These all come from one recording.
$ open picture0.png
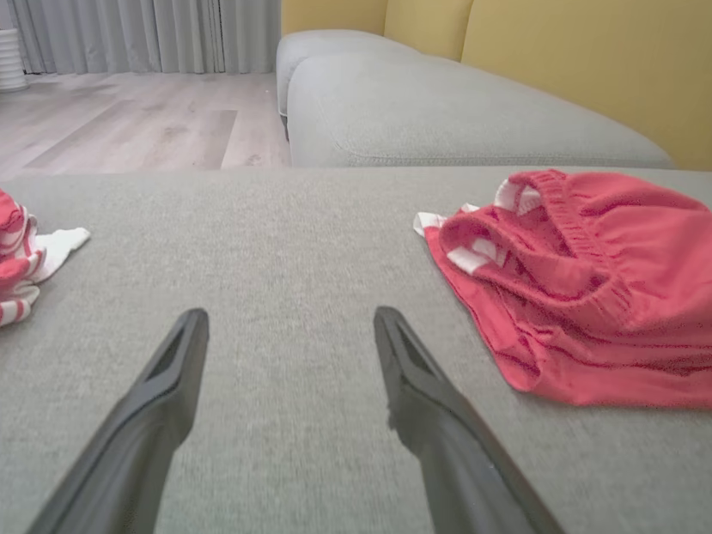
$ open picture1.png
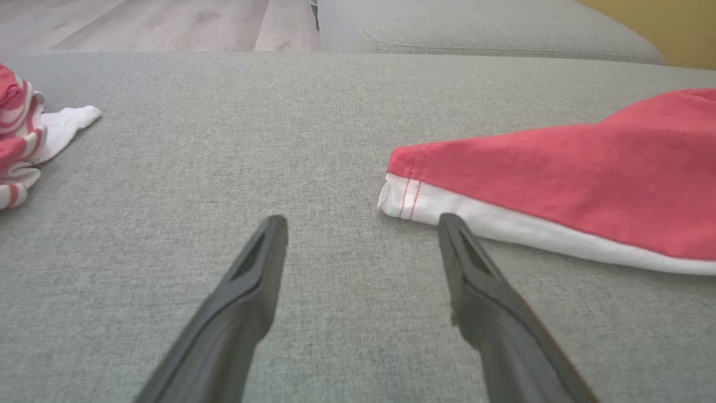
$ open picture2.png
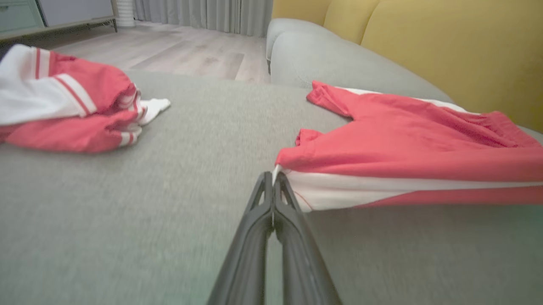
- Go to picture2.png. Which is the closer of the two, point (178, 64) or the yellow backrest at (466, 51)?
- the yellow backrest at (466, 51)
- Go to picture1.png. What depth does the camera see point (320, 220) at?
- 18 cm
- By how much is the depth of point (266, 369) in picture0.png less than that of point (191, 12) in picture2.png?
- 283 cm
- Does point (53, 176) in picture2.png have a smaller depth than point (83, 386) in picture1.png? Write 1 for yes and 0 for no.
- 0
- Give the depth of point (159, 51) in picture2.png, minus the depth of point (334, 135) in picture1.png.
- 160 cm
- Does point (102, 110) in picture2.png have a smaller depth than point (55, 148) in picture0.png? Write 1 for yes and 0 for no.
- 1
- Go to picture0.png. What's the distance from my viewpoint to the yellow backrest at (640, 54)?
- 86 cm
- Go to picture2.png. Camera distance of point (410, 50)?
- 96 cm
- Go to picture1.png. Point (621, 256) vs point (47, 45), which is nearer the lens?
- point (621, 256)
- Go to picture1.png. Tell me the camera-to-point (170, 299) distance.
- 15 cm
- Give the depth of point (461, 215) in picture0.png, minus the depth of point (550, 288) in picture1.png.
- 9 cm
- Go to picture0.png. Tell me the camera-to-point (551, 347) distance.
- 20 cm
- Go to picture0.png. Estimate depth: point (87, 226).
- 29 cm
